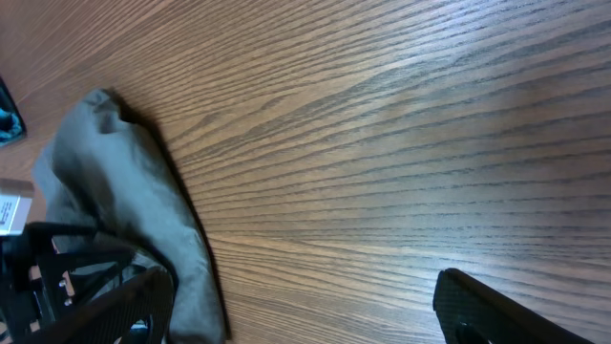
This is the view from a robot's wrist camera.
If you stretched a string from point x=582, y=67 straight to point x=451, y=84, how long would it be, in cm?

roughly 5.4 cm

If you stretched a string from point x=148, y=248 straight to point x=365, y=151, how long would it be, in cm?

roughly 28.0 cm

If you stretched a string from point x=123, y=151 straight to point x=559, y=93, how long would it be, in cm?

roughly 34.3 cm

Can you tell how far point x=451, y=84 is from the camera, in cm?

roughly 16.9 cm

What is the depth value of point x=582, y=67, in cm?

roughly 13.9 cm

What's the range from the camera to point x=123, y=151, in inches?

roughly 12.1 in

